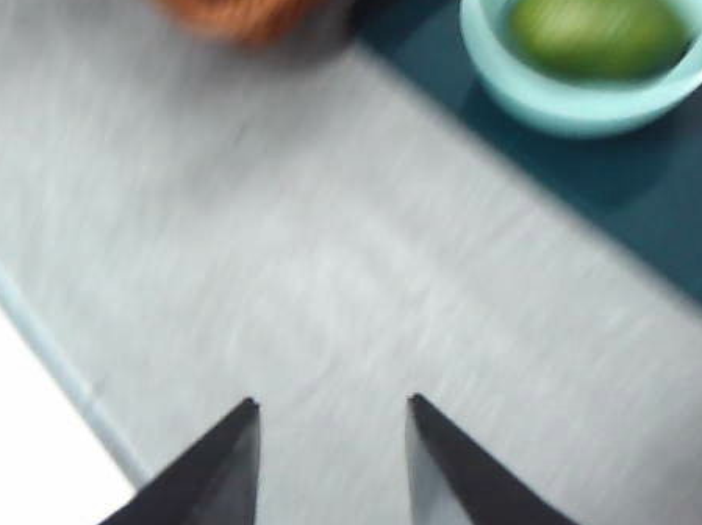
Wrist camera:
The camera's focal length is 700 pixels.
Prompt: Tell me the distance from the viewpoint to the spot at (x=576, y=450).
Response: 31.4 cm.

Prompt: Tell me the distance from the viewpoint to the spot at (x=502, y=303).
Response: 34.1 cm.

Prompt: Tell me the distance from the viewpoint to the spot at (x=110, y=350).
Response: 35.8 cm.

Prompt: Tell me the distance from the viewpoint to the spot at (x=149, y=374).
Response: 35.0 cm.

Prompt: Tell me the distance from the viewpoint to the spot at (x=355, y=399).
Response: 33.3 cm.

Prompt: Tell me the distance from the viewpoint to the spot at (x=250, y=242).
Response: 36.8 cm.

